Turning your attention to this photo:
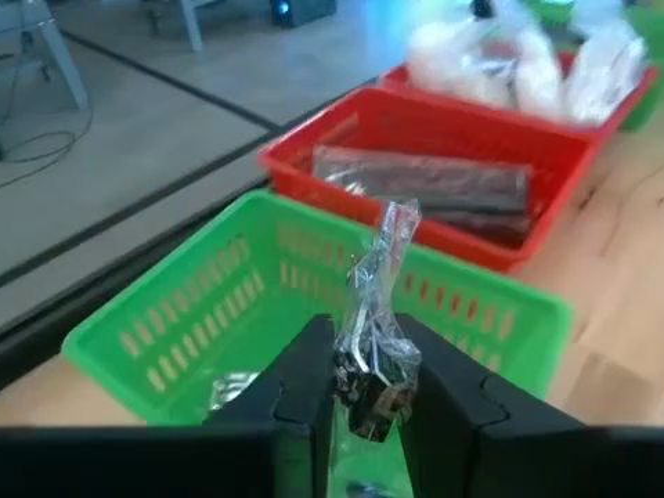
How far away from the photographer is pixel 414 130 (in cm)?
30.1

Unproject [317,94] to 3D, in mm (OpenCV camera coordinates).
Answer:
(-82, -856, 2495)

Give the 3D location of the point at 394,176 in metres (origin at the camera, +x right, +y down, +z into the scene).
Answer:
(0.037, -0.042, 0.263)

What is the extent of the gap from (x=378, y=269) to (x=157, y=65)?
3.420 m

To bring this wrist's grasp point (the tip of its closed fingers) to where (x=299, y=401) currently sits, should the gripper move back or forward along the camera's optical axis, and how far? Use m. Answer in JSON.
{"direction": "back", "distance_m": 0.046}

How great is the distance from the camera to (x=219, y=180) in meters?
1.919

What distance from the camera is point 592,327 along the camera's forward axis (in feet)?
0.717

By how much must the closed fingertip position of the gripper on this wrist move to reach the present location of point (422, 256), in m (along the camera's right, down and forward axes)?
(0.029, -0.017, 0.076)

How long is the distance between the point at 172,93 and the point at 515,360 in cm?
286.1

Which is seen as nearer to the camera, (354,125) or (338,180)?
(338,180)

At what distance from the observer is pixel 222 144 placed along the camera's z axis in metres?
2.152

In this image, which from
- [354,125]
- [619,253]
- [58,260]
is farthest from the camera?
[58,260]

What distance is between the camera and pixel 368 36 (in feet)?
10.297

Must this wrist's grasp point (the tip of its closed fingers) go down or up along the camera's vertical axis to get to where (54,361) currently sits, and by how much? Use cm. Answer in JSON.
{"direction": "down", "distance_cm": 3.8}

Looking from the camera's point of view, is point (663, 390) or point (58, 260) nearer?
point (663, 390)

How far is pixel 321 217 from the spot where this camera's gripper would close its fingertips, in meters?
0.104

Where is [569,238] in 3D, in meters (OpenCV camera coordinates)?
(0.140, -0.006, 0.266)

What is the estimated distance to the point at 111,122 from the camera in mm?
2424

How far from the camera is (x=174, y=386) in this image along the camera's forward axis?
0.202m

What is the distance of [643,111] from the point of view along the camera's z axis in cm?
33.1

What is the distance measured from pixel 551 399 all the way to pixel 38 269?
70.54 inches

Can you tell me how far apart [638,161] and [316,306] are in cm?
25.7

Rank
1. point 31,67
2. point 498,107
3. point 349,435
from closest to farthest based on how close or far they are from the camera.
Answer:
1. point 349,435
2. point 498,107
3. point 31,67

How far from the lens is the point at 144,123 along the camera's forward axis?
7.814ft

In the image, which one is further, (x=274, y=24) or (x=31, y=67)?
(x=274, y=24)

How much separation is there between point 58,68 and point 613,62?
3.063m

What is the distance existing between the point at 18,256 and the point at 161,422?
1.855 metres
